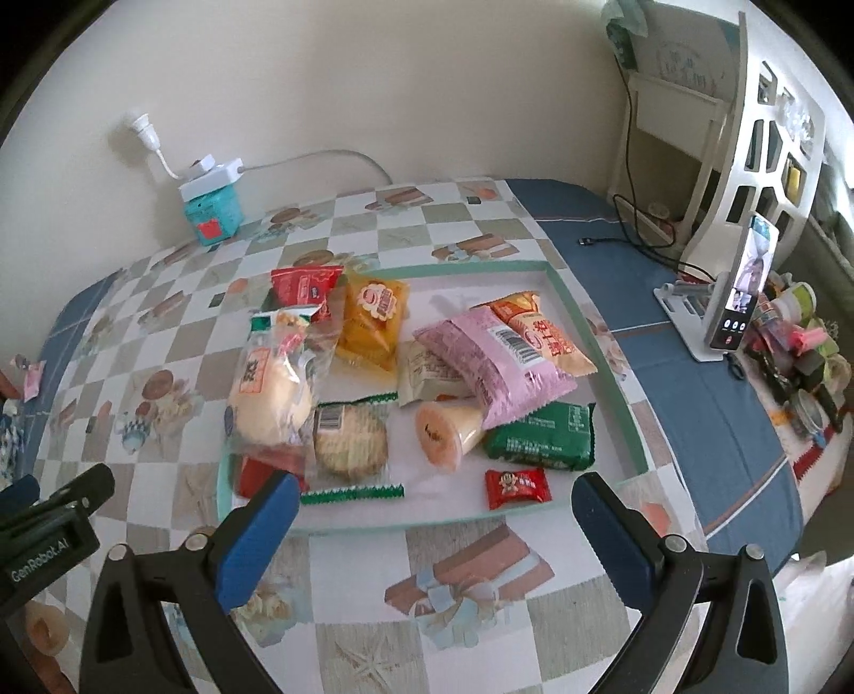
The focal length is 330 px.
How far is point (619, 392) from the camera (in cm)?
22.1
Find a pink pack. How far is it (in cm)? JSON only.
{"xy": [491, 362], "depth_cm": 19.4}
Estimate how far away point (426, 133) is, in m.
0.441
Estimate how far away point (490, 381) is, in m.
0.190
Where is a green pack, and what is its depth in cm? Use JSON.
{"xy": [544, 438], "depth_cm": 20.5}
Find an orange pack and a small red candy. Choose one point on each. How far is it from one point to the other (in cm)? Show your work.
Orange pack: at (374, 321), depth ≈ 24.6 cm
Small red candy: at (515, 486), depth ≈ 19.6 cm
Difference in the image plane ≈ 14.9 cm
Depth difference = 24.6 - 19.6 = 5.0 cm
Total distance = √(difference in the image plane² + depth difference²) = √(14.9² + 5.0²) = 15.7 cm
